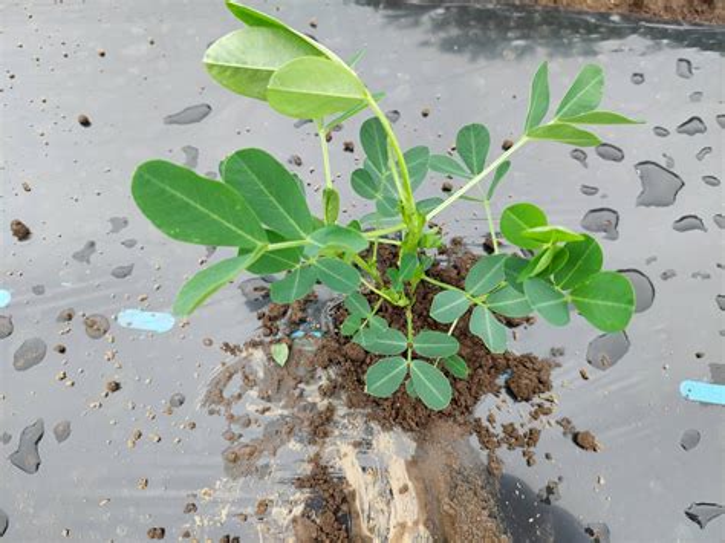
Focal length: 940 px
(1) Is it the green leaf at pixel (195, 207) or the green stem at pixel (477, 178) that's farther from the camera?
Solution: The green stem.
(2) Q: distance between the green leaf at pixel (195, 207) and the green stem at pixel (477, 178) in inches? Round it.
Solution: 5in.
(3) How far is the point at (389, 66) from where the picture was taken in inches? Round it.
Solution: 22in.
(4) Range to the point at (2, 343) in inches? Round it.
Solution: 18in.
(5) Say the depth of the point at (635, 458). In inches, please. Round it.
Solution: 17in.
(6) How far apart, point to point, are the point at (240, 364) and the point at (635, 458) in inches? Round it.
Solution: 7in.
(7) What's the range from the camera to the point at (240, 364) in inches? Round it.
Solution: 18in.
